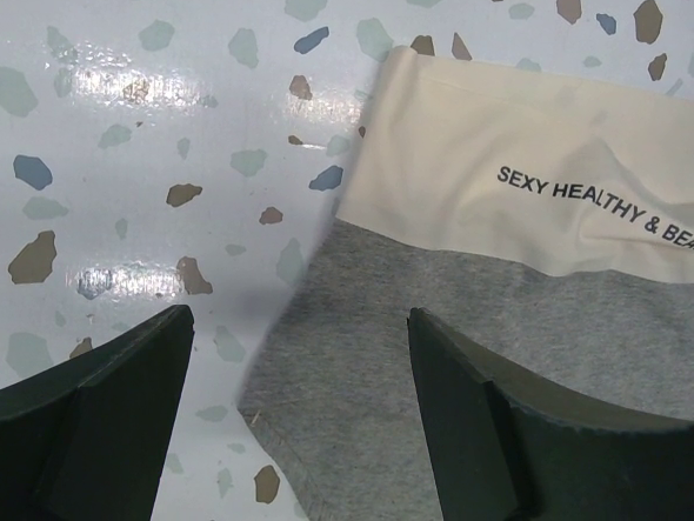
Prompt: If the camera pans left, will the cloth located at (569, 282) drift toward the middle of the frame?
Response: No.

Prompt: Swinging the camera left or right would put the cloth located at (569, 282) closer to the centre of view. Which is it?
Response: Right.

